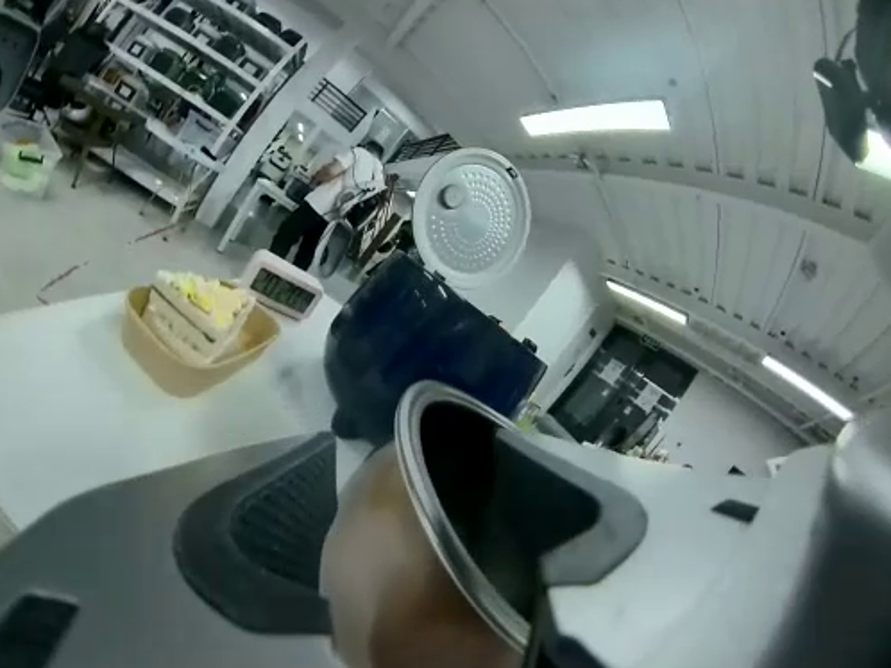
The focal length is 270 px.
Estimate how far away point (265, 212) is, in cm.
294.9
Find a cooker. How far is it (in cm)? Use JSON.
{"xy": [419, 342], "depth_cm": 26.9}
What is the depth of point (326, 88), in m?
5.99
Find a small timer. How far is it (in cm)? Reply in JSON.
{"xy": [281, 282], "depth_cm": 42.5}
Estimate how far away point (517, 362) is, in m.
0.27
